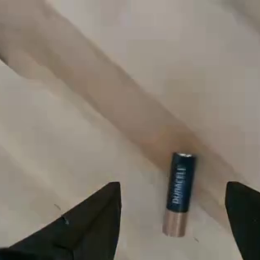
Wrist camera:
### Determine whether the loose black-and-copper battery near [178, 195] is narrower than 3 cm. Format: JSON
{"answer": true}

